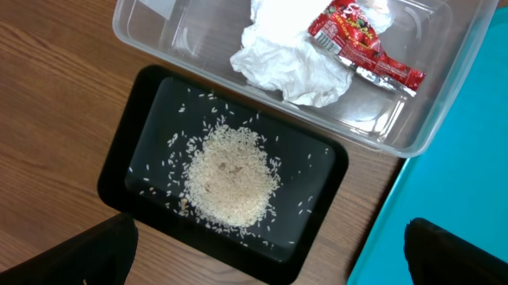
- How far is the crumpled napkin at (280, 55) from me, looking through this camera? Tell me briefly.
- 333 mm.
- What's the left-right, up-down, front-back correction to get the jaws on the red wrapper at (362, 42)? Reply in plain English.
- 100 mm to the right, 22 mm up and 252 mm forward to reach the red wrapper at (362, 42).
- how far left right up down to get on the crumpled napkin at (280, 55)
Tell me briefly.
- That's 9 mm to the right and 5 mm up.
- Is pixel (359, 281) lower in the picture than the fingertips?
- Yes.
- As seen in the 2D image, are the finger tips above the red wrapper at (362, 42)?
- No.
